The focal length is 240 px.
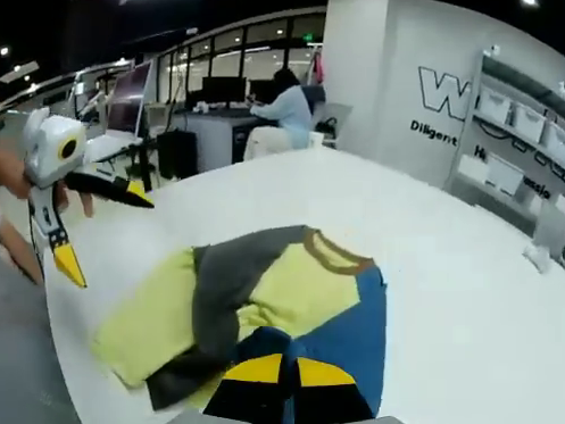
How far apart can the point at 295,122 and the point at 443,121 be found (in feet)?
5.058

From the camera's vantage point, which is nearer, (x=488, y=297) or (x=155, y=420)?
(x=155, y=420)

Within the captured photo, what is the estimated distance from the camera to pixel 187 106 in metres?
2.584

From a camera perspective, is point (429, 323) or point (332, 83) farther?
point (332, 83)

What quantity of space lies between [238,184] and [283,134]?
5.043 feet

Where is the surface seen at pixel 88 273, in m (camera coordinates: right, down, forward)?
(-0.341, 0.091, 0.309)

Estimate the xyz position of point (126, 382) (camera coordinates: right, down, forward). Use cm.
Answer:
(-17.7, 18.0, 17.4)

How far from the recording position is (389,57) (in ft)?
6.666

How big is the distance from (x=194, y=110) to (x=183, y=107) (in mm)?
538

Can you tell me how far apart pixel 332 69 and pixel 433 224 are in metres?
2.355

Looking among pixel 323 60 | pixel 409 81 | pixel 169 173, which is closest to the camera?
pixel 409 81

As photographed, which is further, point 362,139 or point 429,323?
point 362,139

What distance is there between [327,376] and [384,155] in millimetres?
2754

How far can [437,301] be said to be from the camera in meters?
0.324

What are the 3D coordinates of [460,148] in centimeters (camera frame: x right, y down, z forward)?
(143.0, -58.0, 152.0)

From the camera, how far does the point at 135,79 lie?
0.561 meters

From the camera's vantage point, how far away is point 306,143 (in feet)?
6.964

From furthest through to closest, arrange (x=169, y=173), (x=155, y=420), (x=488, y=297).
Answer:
1. (x=169, y=173)
2. (x=488, y=297)
3. (x=155, y=420)

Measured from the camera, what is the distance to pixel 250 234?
0.406 m

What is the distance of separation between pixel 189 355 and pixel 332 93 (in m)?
2.710

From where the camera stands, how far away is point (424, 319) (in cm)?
29.0

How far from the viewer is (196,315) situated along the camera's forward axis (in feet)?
0.739

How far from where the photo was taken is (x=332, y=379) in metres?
0.075
